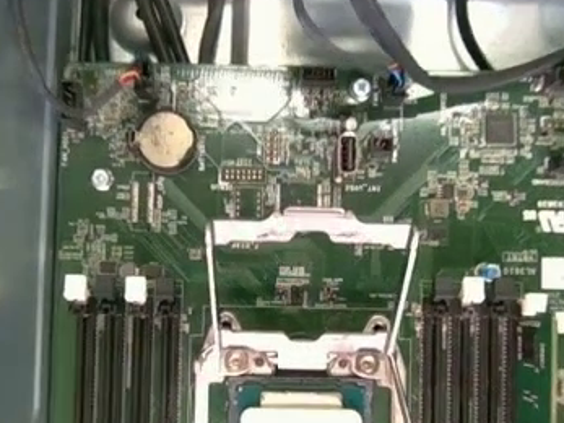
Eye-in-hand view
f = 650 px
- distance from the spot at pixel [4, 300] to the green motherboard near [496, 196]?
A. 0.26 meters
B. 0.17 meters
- B
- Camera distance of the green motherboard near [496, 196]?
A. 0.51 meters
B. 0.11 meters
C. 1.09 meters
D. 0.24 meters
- D
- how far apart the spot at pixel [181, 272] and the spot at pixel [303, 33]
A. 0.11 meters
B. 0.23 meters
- A
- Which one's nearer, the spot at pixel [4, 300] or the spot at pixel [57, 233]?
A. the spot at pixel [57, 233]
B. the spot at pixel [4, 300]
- B
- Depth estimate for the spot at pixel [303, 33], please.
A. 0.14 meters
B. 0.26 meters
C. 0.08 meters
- B
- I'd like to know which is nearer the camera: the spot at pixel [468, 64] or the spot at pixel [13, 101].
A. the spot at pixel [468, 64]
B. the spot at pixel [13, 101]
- B
